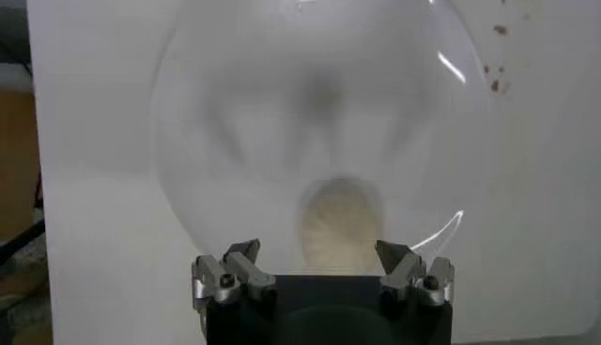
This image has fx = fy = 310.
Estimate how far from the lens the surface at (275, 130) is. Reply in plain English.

30.0 cm from the camera.

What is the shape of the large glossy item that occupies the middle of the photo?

Round

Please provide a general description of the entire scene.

The photo shows a glossy, pale, round item on a white surface, with a small cream-coloured object resembling a bun near the bottom centre. The metallic jaws of a gripper appear at the bottom edge, and faint shadows or reflections are visible on the glossy item. A few brown specks lie at the upper right, and a darker, cluttered area is visible along the left edge.

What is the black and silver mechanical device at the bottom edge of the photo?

A robotic gripper

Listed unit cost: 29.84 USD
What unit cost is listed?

29.84 USD

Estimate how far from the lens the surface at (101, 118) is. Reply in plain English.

28.4 cm, roughly.

